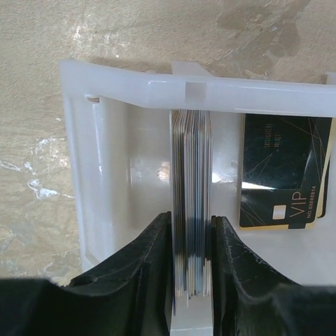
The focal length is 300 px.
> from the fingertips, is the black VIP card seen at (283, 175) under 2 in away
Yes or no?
no
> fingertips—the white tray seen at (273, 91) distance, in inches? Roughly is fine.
about 3 in
